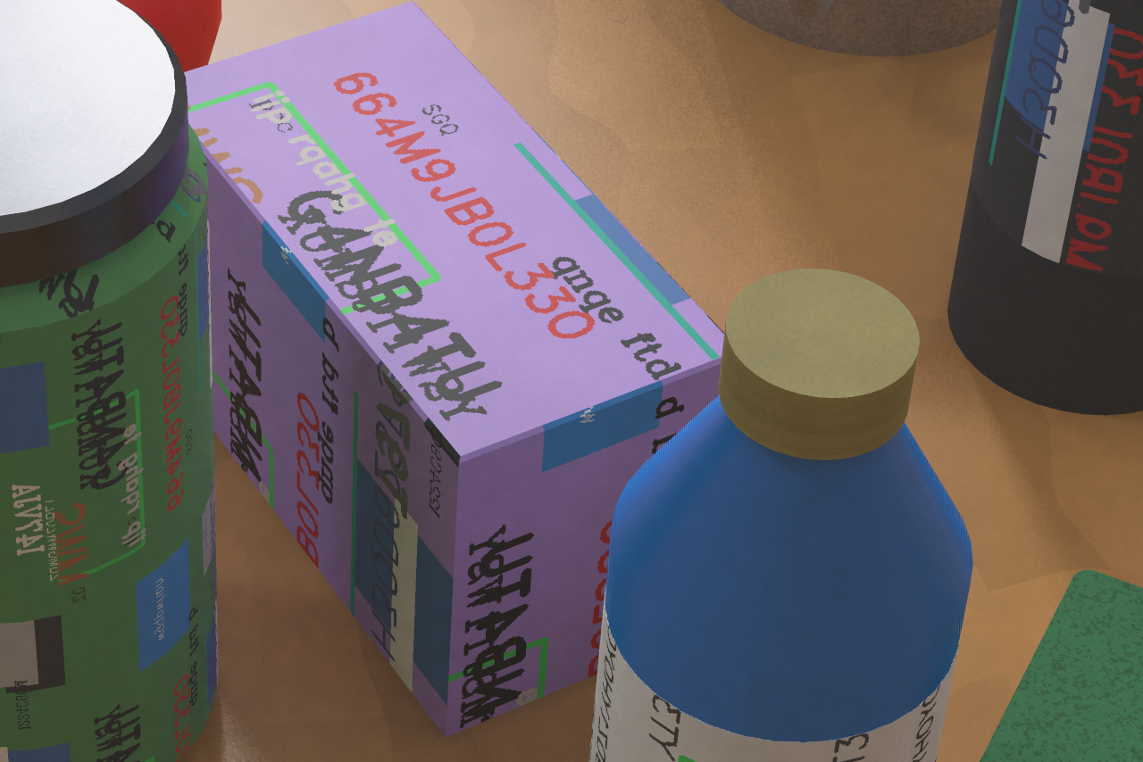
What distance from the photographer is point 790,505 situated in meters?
0.520

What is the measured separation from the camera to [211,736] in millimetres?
650

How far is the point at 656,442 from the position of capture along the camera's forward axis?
0.630m

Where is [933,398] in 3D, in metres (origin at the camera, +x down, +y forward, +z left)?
(0.004, 0.734, -0.079)

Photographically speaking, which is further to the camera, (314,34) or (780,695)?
(314,34)

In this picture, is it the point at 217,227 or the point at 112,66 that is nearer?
the point at 112,66

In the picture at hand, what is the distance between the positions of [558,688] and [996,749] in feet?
0.312

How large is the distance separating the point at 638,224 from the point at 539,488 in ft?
0.537

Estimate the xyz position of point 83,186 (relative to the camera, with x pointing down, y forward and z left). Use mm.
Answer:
(-31, 536, 78)

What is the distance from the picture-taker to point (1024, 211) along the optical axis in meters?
0.706

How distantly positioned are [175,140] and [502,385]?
0.308 feet

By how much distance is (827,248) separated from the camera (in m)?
0.769

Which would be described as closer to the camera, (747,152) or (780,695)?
(780,695)

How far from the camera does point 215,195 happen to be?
0.665 meters

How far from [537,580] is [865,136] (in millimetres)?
205

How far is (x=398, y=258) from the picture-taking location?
2.104ft

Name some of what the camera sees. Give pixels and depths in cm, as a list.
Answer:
- bottle [788, 551]: 52.1 cm

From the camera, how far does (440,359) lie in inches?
24.45
